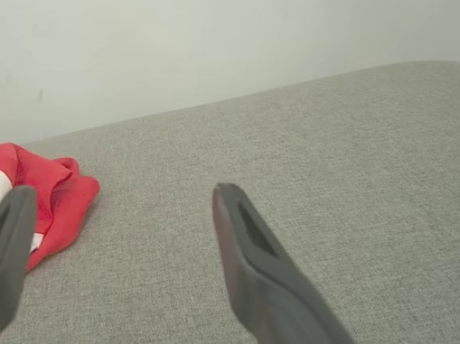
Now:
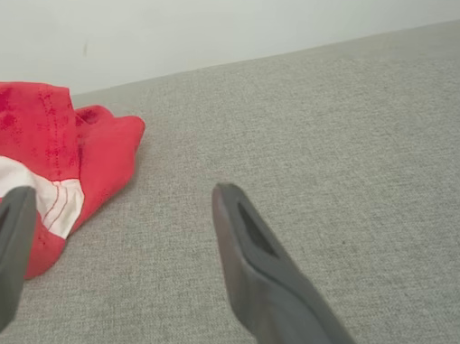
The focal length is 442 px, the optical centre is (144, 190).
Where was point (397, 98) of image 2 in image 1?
[313, 145]
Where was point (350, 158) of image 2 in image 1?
[268, 203]
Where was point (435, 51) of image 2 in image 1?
[350, 99]
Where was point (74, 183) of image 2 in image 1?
hidden
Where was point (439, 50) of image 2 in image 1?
[354, 97]
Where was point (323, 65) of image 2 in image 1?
[253, 113]
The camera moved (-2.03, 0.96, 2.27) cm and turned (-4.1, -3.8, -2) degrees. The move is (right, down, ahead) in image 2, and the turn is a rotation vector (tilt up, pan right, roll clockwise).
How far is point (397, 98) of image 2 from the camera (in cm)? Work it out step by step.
Match in image 1: (313, 145)
Lens distortion: small
Corrected for the turn = (313, 145) rotated by (4.1, 3.8, 2) degrees = (351, 118)
Disparity in x = 351 - 397 = -46 px
Pixels from centre = 351 - 144 = 207 px
Depth = (focal length · move right - pixels from centre · move ahead) / disparity = (442 · (-2.03) - 207 · 2.27) / (-46) = (-897.26 - 469.89) / (-46) = -1367.15 / (-46) = 29.7 cm
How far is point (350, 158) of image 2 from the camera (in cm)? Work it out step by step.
Match in image 1: (268, 203)
Lens distortion: small
Corrected for the turn = (268, 203) rotated by (4.1, 3.8, 2) degrees = (300, 176)
Disparity in x = 300 - 350 = -50 px
Pixels from centre = 300 - 144 = 156 px
Depth = (focal length · move right - pixels from centre · move ahead) / disparity = (442 · (-2.03) - 156 · 2.27) / (-50) = (-897.26 - 354.12) / (-50) = -1251.38 / (-50) = 25.0 cm
